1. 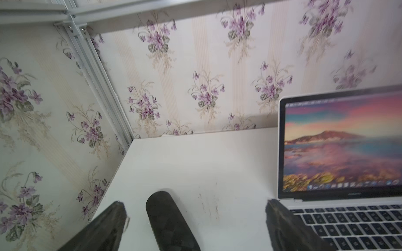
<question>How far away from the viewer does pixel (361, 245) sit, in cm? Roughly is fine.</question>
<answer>About 25 cm.</answer>
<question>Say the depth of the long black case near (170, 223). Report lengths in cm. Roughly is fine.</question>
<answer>About 28 cm.</answer>
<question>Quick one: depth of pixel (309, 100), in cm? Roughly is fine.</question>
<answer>About 26 cm.</answer>
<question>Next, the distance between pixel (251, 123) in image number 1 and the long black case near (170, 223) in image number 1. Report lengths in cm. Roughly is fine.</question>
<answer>About 40 cm.</answer>
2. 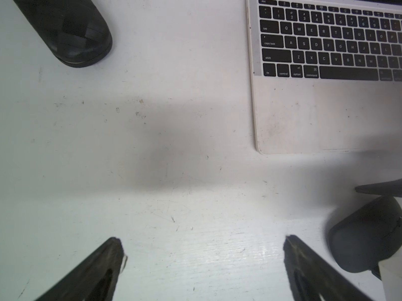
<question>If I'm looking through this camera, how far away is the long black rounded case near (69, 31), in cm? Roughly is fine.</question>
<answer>About 16 cm.</answer>
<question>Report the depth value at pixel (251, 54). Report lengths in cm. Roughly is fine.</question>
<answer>About 21 cm.</answer>
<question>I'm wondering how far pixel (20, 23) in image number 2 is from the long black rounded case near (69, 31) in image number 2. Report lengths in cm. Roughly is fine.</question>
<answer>About 8 cm.</answer>
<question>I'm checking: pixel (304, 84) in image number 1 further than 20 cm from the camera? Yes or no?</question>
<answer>Yes.</answer>
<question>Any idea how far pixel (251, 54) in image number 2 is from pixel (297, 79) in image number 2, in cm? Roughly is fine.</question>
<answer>About 7 cm.</answer>
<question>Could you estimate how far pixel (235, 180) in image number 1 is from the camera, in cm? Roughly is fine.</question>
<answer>About 37 cm.</answer>
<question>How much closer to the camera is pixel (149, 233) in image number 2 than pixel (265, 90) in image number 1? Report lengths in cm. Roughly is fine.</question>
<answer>30 cm.</answer>
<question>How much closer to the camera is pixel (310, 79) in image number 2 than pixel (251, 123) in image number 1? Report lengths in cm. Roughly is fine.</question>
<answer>33 cm.</answer>
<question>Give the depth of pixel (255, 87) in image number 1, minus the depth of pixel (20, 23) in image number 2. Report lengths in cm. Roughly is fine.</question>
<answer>29 cm.</answer>
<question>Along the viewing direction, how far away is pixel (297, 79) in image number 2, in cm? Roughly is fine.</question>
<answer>About 22 cm.</answer>
